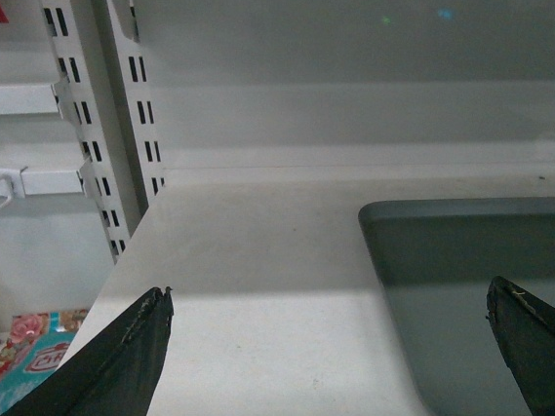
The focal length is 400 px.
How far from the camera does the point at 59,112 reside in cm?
44.3

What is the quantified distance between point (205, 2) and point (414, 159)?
1.007 feet

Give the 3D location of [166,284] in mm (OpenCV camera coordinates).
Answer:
(-97, 67, 344)

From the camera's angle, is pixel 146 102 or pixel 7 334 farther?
pixel 7 334

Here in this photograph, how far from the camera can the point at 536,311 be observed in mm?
82

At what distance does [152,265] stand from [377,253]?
0.21 m

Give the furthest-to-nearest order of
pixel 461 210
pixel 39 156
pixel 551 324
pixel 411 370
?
pixel 39 156 > pixel 461 210 > pixel 411 370 > pixel 551 324

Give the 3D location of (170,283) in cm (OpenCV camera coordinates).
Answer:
(-9.4, 6.6, 34.7)

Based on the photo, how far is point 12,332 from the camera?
59.1cm

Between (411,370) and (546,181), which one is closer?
(411,370)

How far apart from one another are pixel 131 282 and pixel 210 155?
20.2 centimetres

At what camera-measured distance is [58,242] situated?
0.55 m

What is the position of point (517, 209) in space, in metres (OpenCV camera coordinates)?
(0.263, 0.002, 0.421)

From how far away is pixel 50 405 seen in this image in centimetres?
6.4

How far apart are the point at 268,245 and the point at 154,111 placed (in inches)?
8.55

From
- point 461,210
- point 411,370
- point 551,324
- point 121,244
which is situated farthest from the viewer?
point 121,244

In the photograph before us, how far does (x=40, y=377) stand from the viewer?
49.7cm

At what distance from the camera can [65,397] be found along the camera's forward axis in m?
0.07

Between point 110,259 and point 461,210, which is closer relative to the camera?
point 461,210

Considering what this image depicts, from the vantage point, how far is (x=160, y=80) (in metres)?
0.45

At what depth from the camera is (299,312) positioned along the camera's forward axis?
0.31 m

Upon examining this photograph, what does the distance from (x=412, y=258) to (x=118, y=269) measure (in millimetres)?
270

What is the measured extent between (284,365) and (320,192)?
0.839 ft
